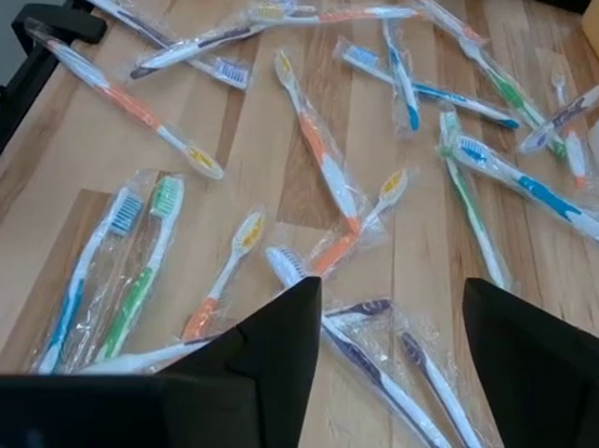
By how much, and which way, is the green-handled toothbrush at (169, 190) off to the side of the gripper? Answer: Left 13.5cm
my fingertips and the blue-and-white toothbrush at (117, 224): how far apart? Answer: 21.9cm
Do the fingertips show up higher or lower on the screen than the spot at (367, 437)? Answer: Higher
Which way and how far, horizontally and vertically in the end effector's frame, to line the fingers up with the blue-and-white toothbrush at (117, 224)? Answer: Left 16.2cm and down 3.4cm
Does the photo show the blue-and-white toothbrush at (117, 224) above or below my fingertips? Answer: Above
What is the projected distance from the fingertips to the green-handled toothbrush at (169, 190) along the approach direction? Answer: 16.6cm
